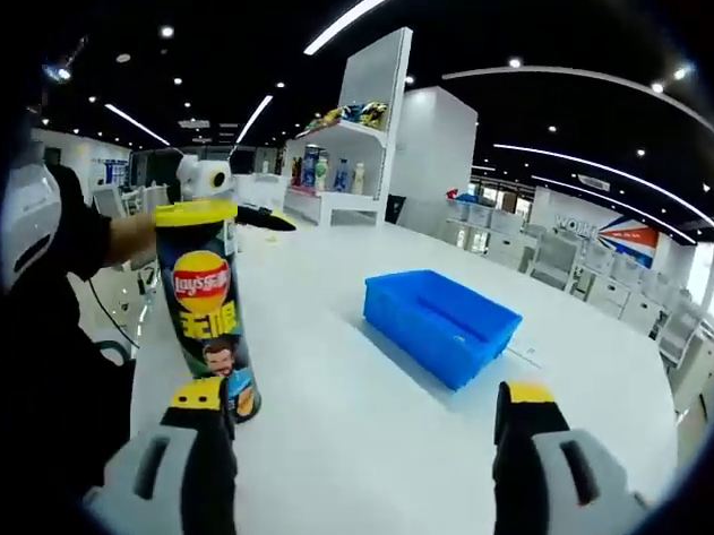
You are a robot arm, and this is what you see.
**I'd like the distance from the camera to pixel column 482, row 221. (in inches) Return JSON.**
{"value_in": 92.6}

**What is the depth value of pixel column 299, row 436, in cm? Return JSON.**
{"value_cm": 19.2}

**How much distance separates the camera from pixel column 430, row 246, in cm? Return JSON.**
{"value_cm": 104.1}

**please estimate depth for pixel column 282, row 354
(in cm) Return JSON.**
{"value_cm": 30.6}

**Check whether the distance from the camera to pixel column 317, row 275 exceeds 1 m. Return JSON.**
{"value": false}

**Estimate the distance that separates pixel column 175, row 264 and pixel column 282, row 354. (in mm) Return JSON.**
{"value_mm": 220}

